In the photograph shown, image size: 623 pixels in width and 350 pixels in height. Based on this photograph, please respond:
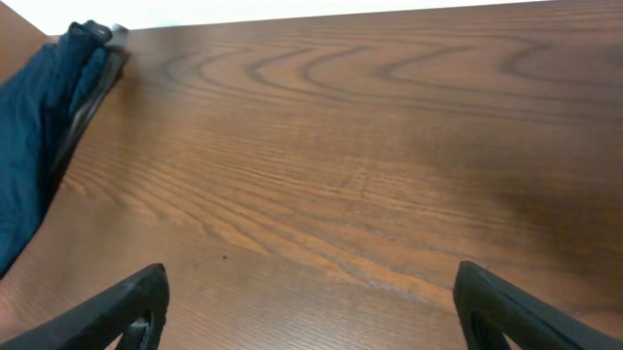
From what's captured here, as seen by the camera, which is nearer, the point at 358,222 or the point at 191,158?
the point at 358,222

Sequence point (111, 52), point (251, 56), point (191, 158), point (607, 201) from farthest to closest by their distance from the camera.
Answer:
point (111, 52) > point (251, 56) > point (191, 158) > point (607, 201)

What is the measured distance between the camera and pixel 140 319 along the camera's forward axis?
8.2 cm

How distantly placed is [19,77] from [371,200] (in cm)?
68.0

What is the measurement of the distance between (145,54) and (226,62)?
214 mm

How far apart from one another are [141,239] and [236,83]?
257mm

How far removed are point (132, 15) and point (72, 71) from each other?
0.556 feet

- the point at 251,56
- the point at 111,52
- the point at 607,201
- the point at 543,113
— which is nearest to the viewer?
the point at 607,201

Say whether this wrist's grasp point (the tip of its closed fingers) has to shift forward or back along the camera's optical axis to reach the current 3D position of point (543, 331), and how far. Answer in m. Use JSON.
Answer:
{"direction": "back", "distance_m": 0.034}

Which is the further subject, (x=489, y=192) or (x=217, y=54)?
(x=217, y=54)

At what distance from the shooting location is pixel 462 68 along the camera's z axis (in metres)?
0.350

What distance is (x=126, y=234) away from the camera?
0.424m

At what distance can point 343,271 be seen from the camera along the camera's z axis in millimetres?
303

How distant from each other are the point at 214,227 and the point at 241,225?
0.124 ft

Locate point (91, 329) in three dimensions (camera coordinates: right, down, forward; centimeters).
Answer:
(-4.4, 3.1, 6.3)

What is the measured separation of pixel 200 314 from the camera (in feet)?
1.103

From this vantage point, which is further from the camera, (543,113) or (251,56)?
(251,56)

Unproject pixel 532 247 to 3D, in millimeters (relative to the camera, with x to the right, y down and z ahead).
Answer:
(184, 61, 257)

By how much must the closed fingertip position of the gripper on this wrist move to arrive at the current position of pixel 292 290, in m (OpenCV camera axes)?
(-0.016, 0.081, 0.218)

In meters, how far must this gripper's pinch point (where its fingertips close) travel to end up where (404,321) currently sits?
0.212

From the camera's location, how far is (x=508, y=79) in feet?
1.070

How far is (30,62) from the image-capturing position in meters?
0.612

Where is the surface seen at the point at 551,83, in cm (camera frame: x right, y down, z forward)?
(24.0, -8.9, 30.8)

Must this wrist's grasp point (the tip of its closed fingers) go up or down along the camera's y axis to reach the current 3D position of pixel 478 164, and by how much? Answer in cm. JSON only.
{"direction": "up", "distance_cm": 4.3}

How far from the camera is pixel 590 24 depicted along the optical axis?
319 millimetres

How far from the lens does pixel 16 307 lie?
0.438 metres

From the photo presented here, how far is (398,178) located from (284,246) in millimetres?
139
